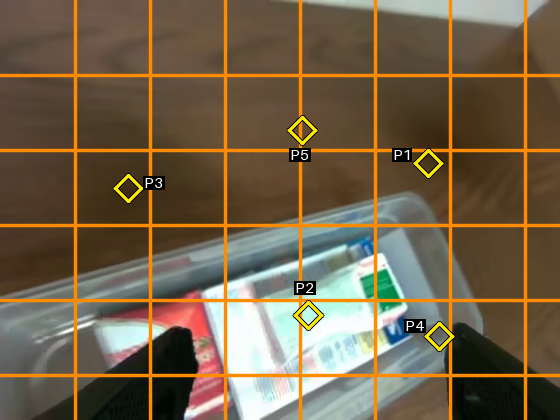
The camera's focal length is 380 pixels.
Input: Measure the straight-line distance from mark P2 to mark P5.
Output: approx 22.4 centimetres
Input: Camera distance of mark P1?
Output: Estimated at 48.9 centimetres.
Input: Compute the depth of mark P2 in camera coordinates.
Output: Roughly 28.6 centimetres from the viewpoint.
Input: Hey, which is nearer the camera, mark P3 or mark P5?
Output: Mark P3 is closer.
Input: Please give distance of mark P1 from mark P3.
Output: That's roughly 36.3 centimetres.
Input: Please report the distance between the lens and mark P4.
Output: Close to 30.7 centimetres.
